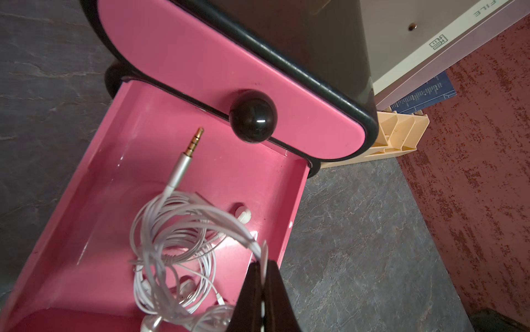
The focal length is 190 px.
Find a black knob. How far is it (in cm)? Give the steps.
Pixel: (252, 115)
Edges: (242, 139), (265, 94)
Apparent span = √((265 − 242)² + (139 − 94)²) = 51 px
Actual span ≈ 2.9 cm
Depth = focal length × actual span ÷ apparent span = 190 × 2.9 ÷ 51 = 10.8 cm
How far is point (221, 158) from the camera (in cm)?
18.9
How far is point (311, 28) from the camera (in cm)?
12.3
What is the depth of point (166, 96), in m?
0.17
